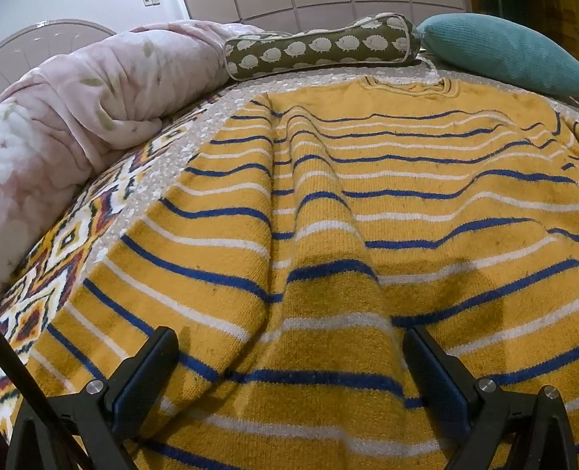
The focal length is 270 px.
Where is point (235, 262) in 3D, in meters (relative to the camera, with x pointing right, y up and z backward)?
(-0.028, -0.014, -0.136)

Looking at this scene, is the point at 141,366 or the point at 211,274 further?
the point at 211,274

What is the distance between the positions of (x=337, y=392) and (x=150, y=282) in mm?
125

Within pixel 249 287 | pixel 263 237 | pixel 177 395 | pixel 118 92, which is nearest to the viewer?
pixel 177 395

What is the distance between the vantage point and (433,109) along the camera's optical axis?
9.29 inches

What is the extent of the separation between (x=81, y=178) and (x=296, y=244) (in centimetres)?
44.0

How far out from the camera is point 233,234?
14.8 centimetres

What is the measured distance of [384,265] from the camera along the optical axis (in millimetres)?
125

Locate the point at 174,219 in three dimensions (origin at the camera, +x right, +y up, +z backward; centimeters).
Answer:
(-8.2, 1.2, -17.7)

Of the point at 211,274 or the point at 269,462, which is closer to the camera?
the point at 269,462

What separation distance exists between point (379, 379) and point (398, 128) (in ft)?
0.72

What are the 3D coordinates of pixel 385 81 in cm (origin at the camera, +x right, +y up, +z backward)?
(15.6, 25.4, -36.5)

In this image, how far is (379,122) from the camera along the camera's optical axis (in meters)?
0.23

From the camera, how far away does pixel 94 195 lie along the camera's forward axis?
304mm

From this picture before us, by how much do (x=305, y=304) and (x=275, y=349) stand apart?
0.068 feet

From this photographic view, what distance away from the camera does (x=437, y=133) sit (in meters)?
0.20

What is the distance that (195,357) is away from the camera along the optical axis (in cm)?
10.3

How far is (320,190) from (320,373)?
3.35 inches

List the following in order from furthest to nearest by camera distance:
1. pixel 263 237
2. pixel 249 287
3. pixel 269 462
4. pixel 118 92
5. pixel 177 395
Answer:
pixel 118 92 → pixel 263 237 → pixel 249 287 → pixel 177 395 → pixel 269 462

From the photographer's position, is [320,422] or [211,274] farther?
[211,274]

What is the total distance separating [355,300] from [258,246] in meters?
0.07

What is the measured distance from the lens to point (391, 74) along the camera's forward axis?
390mm

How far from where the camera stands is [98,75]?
0.932 feet
